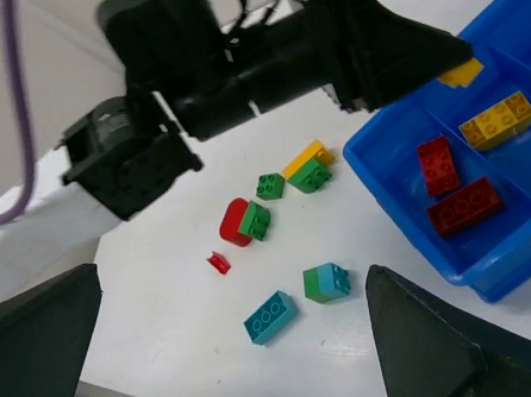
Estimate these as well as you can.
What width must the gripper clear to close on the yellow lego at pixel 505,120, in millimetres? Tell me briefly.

Roughly 34 millimetres.

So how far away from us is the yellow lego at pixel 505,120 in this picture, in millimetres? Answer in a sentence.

The camera is 446 millimetres from the yellow lego at pixel 505,120.

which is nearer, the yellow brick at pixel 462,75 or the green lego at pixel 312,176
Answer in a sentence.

The yellow brick is closer.

